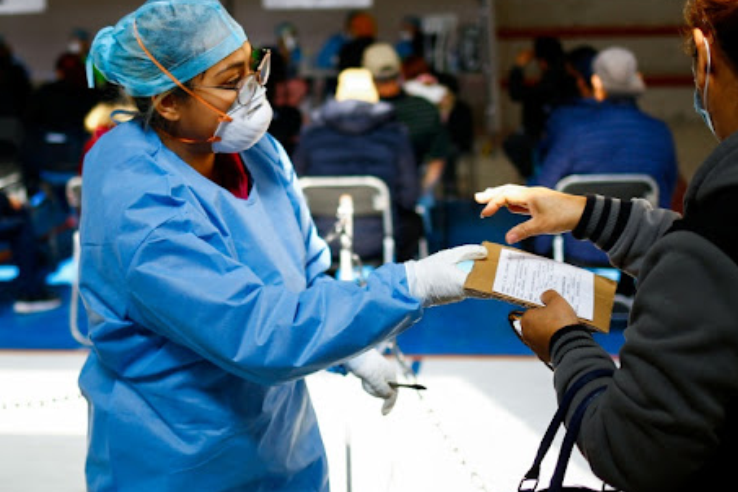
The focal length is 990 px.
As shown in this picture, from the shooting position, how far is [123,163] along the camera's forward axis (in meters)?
1.83

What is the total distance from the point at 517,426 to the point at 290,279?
244 cm

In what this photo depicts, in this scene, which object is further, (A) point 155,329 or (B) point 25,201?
(B) point 25,201

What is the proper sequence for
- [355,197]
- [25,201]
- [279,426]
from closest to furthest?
[279,426]
[355,197]
[25,201]

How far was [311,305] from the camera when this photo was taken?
1683 mm

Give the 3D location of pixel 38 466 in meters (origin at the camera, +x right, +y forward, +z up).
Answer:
(-1.32, 4.00, -0.88)

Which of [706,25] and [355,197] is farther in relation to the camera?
[355,197]

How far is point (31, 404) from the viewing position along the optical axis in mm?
4474

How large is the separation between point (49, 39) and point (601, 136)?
10869 mm

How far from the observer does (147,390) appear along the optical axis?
72.3 inches

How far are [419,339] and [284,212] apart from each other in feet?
11.5

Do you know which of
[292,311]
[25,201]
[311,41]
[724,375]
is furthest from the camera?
[311,41]

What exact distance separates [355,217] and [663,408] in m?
4.02

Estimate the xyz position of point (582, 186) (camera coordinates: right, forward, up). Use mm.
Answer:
(1036, 4779, 288)

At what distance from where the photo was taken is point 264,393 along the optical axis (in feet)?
6.36

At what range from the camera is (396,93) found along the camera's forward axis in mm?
6451

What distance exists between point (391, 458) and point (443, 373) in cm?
101

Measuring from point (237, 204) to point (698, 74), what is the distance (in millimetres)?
917

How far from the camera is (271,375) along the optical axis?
1.68 meters

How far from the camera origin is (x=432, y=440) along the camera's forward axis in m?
4.07

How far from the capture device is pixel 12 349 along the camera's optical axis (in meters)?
5.41

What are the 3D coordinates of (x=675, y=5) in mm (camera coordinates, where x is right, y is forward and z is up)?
(4073, 13047, 3195)

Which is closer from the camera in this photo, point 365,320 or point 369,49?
point 365,320
